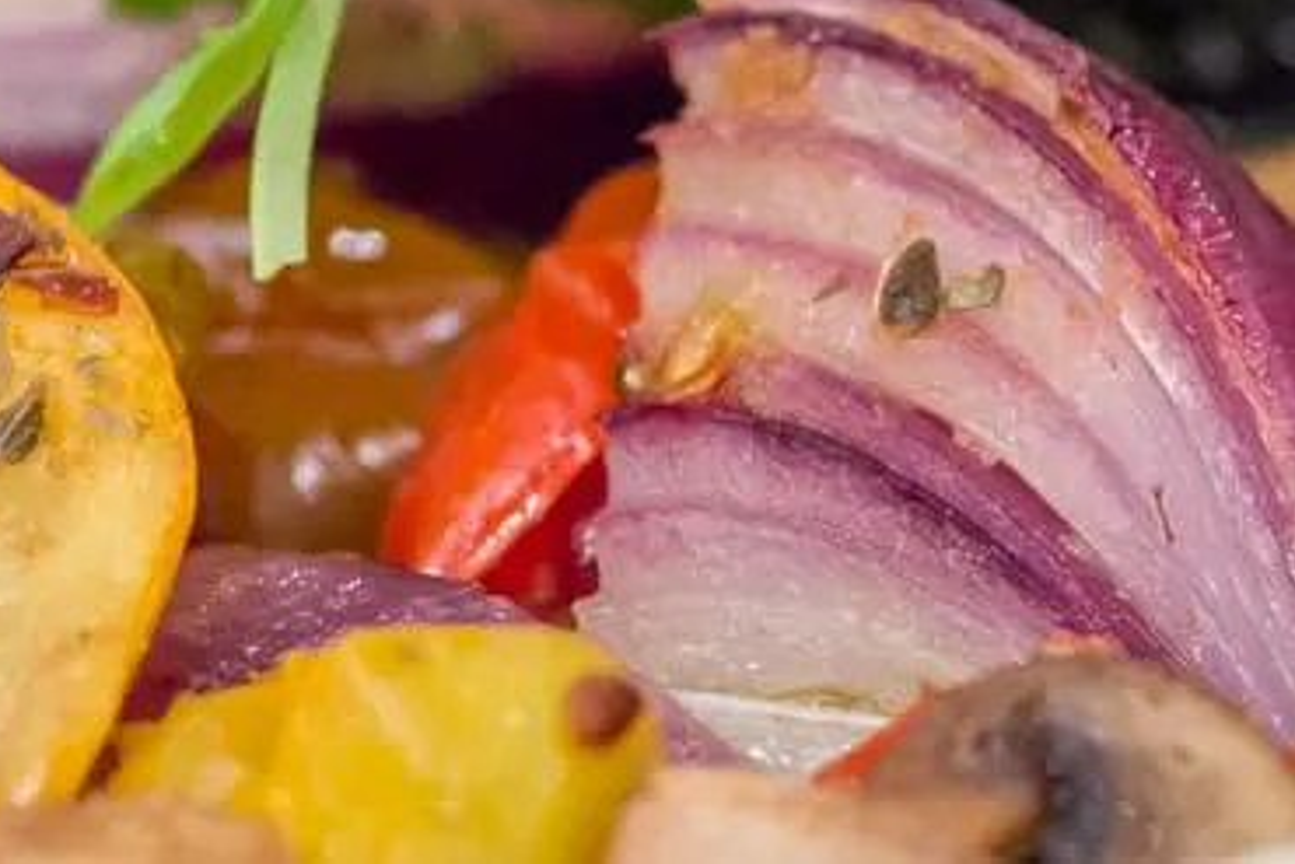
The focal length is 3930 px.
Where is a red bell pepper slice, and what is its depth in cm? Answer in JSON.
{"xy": [530, 418], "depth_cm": 18.0}
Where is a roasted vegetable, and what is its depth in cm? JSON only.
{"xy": [1013, 390], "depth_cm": 16.9}
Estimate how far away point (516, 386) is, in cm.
18.2
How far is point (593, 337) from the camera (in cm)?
18.2
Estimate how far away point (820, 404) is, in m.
0.170
